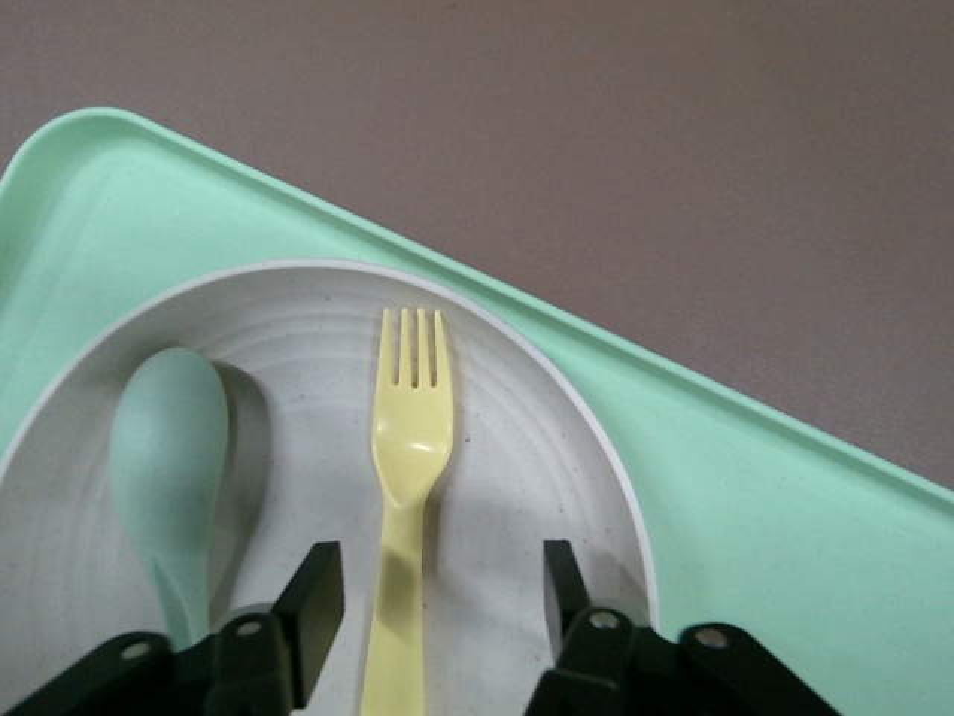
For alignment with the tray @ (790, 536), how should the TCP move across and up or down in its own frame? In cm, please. 10.5 to the right, then 0.5 up
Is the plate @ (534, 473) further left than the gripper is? no
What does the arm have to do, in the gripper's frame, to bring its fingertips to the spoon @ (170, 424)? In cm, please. 7.8 to the left, then 4.1 up, then 0.6 forward
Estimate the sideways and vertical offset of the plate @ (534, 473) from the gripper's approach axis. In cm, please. 2.8 to the right, then 2.3 up
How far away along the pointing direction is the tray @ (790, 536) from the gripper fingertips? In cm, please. 1.0
